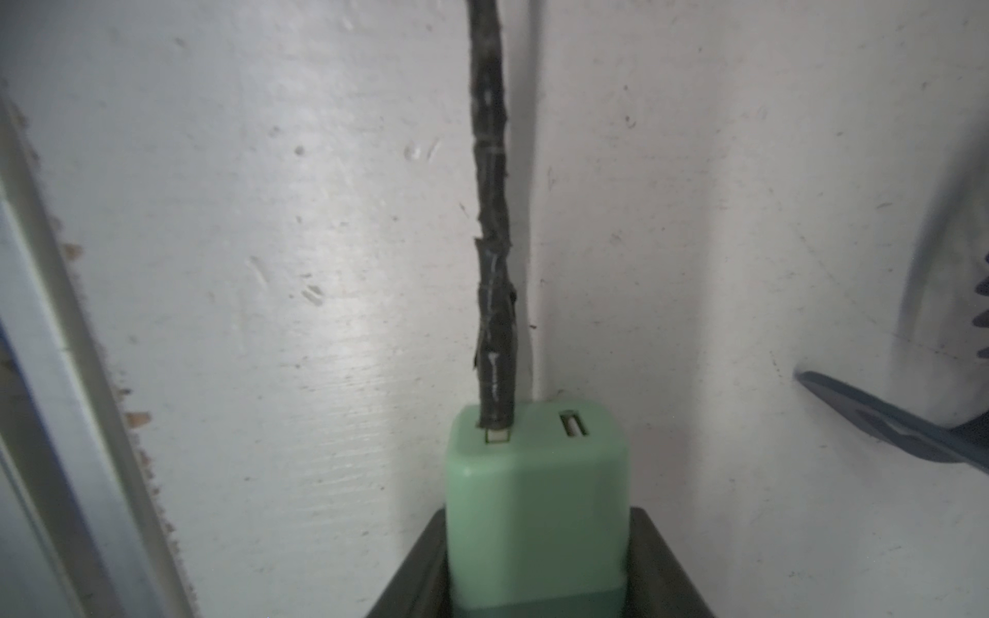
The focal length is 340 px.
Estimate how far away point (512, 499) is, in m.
0.07
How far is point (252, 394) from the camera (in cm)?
7.9
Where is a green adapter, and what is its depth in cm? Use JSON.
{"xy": [537, 481], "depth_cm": 6.7}
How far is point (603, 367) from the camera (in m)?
0.10
